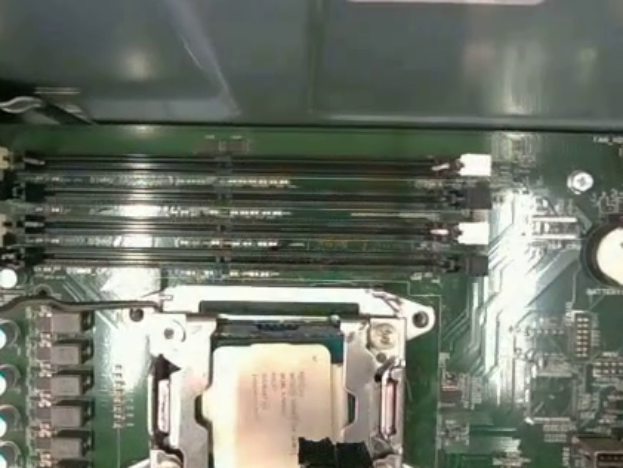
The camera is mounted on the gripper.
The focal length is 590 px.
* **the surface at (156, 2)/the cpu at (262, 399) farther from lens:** The cpu at (262, 399).
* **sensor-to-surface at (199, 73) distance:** 140 millimetres.
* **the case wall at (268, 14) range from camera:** 100 millimetres.
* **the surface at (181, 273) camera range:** 194 millimetres.
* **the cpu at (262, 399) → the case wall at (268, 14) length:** 126 millimetres.
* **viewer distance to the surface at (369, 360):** 190 millimetres.
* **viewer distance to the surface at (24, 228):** 183 millimetres.
